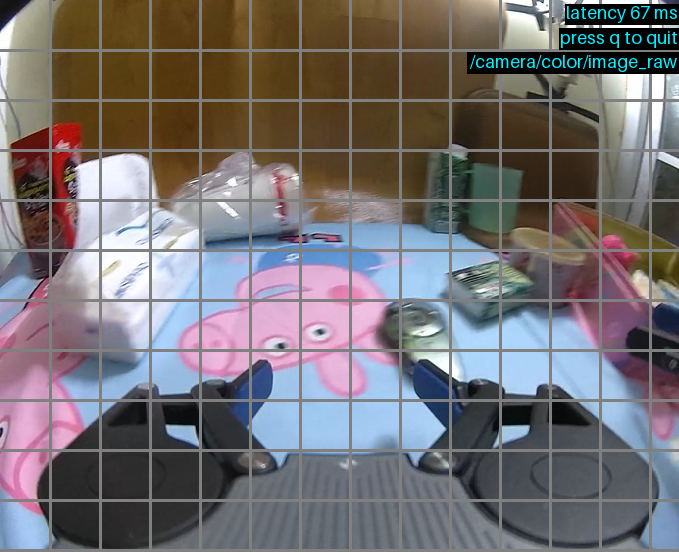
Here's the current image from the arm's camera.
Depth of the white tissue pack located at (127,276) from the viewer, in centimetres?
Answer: About 18.8 cm
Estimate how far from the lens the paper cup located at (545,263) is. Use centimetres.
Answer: About 25.5 cm
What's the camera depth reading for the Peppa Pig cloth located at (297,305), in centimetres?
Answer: About 25.9 cm
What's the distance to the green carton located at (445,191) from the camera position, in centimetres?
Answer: About 42.2 cm
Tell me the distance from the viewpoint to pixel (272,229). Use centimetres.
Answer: About 36.6 cm
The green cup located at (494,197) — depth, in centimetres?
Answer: About 42.9 cm
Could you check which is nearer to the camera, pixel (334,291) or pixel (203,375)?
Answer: Pixel (203,375)
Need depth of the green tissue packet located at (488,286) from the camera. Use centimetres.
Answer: About 25.3 cm
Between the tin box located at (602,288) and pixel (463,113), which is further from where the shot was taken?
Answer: Pixel (463,113)
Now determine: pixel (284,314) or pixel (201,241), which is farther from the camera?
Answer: Pixel (201,241)
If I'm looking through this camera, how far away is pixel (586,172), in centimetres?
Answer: About 47.2 cm
